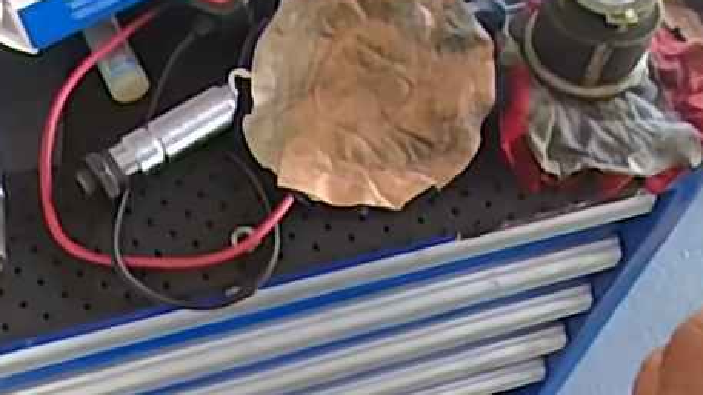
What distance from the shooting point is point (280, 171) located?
547mm

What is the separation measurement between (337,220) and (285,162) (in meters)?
0.05

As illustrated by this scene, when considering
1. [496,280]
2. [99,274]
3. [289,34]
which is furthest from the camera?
[496,280]

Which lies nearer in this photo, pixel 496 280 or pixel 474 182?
pixel 474 182

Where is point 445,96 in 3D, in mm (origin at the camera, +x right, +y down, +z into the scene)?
(59, -64, 563)

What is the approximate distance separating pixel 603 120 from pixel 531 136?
0.181 ft

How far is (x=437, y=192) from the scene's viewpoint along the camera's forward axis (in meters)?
0.56

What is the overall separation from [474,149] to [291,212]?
0.12 metres

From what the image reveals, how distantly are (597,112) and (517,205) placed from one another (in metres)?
0.09

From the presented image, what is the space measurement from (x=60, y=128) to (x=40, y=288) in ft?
0.37

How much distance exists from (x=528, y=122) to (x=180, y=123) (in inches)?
8.68

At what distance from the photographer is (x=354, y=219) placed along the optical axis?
54.2cm

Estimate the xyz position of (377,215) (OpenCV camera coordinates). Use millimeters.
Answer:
(16, 11, 546)

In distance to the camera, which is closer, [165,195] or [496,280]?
[165,195]

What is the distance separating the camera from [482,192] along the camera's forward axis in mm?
559

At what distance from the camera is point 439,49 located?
0.57 m

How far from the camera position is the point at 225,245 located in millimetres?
525

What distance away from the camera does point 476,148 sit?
56.3cm

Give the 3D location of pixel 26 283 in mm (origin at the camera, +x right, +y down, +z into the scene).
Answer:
(-187, 50, 507)

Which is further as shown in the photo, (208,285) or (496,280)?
(496,280)

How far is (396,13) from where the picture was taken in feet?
1.88

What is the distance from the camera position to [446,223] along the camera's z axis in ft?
1.80

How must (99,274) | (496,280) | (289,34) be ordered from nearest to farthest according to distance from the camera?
(99,274) < (289,34) < (496,280)
